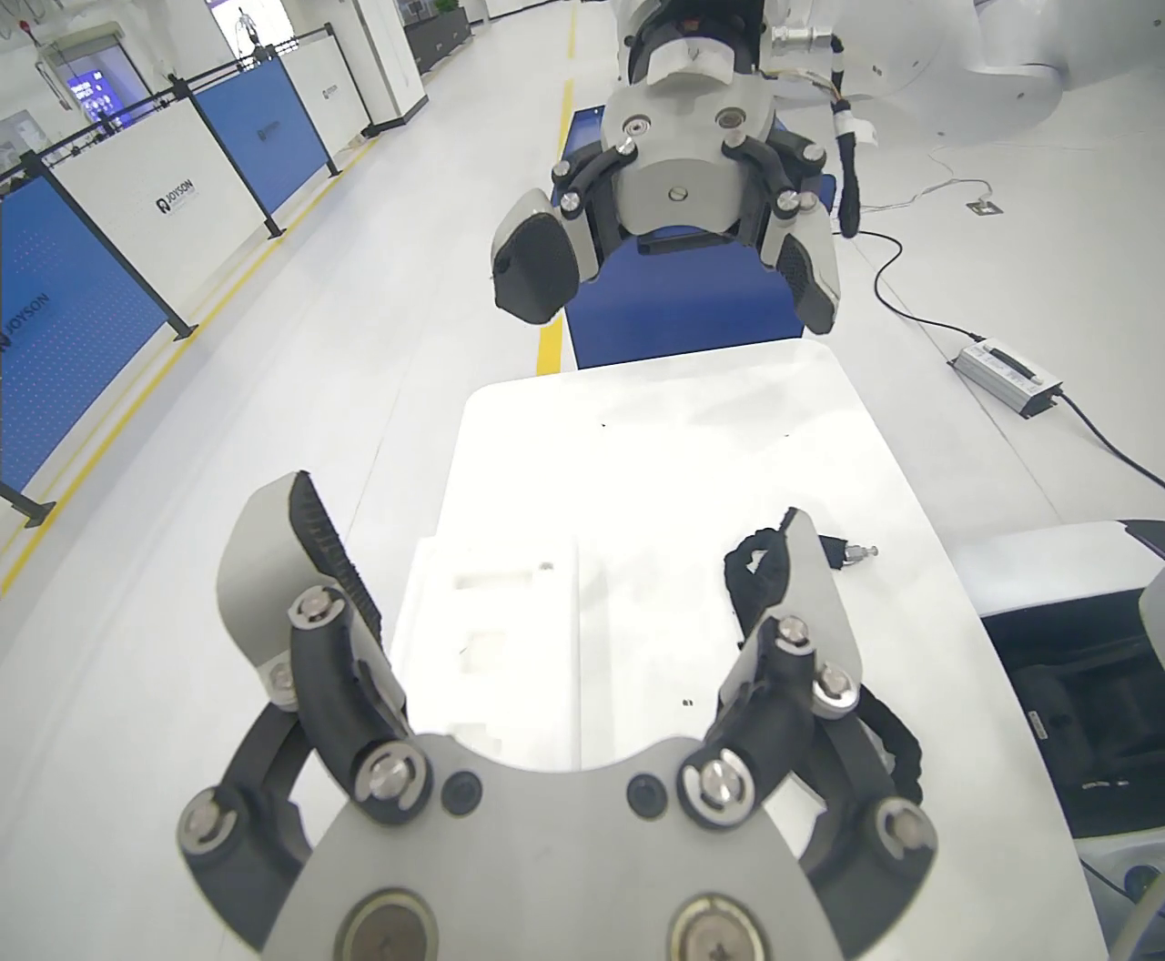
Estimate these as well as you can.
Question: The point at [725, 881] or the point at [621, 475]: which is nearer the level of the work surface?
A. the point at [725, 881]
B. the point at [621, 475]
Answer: B

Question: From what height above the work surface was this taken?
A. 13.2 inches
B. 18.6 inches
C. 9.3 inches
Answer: B

